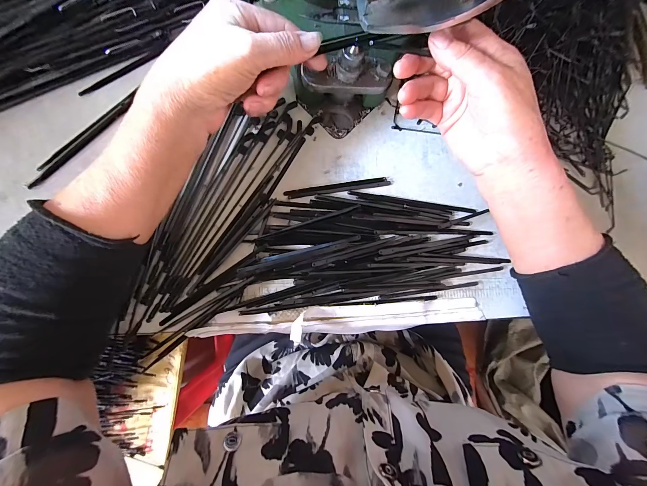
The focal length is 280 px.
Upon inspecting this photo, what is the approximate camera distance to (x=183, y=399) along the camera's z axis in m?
0.592

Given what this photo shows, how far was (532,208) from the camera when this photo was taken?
219 mm

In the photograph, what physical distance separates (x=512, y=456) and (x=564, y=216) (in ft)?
0.572

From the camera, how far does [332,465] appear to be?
0.605 feet

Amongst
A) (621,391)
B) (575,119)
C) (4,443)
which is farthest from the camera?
(575,119)

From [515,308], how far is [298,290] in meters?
0.215

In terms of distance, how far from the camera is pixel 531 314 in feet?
0.885

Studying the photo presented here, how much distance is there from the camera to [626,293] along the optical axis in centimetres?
22.3

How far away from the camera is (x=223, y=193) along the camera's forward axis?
0.257 m

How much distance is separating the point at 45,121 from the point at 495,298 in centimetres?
44.4

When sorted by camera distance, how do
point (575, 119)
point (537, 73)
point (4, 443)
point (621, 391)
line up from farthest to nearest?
point (575, 119) → point (537, 73) → point (621, 391) → point (4, 443)

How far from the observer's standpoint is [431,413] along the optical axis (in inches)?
9.36

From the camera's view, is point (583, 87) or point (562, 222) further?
point (583, 87)

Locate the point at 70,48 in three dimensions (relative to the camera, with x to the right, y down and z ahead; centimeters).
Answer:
(-22.0, -16.8, 24.4)

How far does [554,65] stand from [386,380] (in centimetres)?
35.1

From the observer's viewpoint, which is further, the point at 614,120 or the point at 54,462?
the point at 614,120

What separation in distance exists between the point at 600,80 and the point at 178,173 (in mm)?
420

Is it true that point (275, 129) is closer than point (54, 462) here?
No

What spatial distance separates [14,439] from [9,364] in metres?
0.041

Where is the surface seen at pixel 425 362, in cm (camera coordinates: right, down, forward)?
(13.6, 16.1, 37.8)

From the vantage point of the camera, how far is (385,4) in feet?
0.623

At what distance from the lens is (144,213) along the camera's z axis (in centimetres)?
19.1

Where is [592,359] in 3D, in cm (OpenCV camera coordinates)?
(22.9, 9.9, 24.1)
